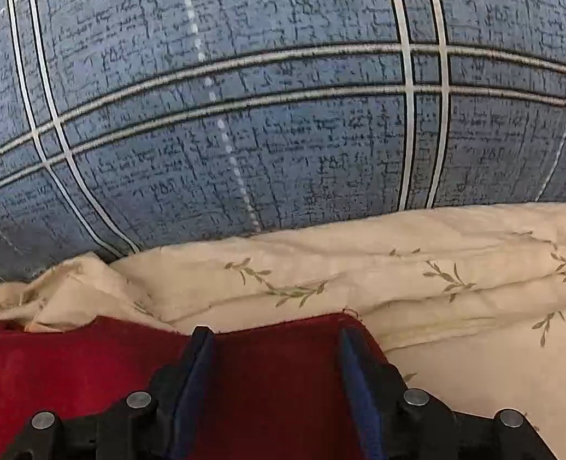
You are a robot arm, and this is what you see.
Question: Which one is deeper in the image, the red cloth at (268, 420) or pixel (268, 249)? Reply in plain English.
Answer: Pixel (268, 249) is the farther one.

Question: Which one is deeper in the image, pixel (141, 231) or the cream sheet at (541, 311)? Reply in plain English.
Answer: Pixel (141, 231) is the farther one.

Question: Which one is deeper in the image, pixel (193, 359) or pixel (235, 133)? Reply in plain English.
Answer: Pixel (235, 133) is the farther one.

